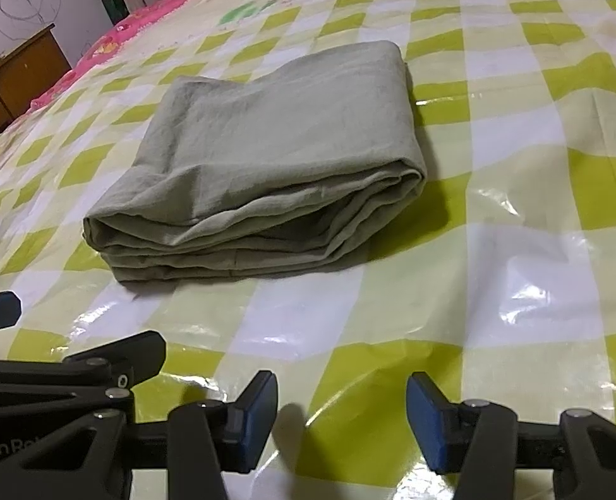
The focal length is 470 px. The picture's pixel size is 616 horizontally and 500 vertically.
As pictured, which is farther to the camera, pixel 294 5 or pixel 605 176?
pixel 294 5

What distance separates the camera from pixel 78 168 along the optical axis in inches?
17.18

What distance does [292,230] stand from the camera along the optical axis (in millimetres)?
236

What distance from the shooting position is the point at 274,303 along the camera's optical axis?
22.9 centimetres

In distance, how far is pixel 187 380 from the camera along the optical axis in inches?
8.03

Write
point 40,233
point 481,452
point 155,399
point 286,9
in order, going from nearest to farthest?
point 481,452 < point 155,399 < point 40,233 < point 286,9

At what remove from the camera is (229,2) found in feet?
2.910

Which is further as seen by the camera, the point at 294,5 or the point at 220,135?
the point at 294,5

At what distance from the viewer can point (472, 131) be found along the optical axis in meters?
0.266

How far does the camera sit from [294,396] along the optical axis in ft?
0.587

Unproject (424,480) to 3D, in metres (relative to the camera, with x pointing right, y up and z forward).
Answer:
(0.038, -0.077, 0.140)

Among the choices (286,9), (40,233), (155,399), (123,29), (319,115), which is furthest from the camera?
(123,29)

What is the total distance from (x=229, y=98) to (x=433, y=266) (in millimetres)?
239

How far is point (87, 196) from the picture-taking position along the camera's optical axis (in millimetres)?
388

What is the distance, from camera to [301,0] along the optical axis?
2.151ft

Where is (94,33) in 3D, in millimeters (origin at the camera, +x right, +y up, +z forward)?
(-1229, 1235, 2282)

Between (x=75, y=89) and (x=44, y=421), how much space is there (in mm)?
750

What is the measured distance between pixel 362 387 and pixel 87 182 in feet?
1.152

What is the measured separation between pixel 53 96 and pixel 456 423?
1.202m

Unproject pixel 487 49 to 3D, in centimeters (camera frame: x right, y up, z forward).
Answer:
(14.5, 16.8, 34.4)

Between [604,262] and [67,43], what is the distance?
2.674m

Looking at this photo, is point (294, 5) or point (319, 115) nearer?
point (319, 115)

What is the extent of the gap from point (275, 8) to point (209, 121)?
1.445 ft
